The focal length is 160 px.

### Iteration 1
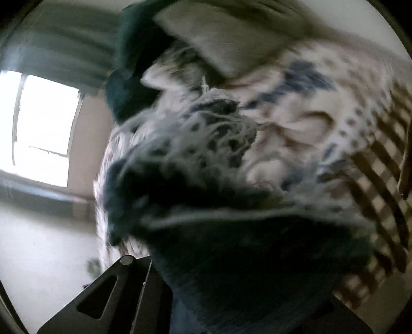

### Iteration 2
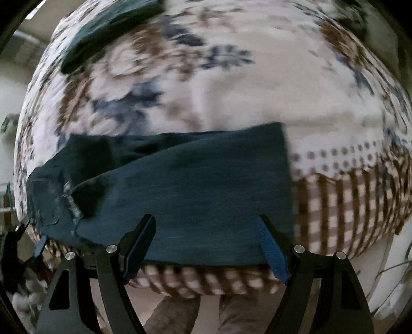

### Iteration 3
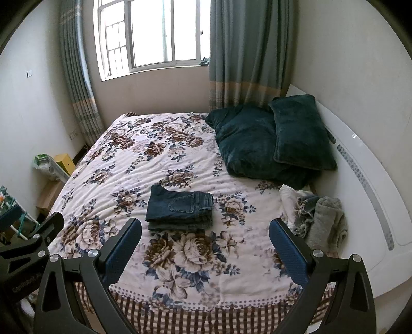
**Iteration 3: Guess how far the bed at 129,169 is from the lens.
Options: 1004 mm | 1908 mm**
1004 mm

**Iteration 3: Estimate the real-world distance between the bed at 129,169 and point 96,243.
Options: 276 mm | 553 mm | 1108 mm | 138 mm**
553 mm

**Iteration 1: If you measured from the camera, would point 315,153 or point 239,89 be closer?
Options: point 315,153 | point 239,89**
point 315,153

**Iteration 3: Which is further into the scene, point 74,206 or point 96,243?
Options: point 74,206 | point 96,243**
point 74,206

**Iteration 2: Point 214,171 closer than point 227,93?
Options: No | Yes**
Yes

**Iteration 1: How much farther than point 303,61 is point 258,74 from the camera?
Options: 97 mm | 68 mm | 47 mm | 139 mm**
68 mm

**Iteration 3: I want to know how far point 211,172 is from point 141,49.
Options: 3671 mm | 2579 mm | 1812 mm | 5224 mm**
1812 mm

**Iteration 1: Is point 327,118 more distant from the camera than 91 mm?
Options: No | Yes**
Yes

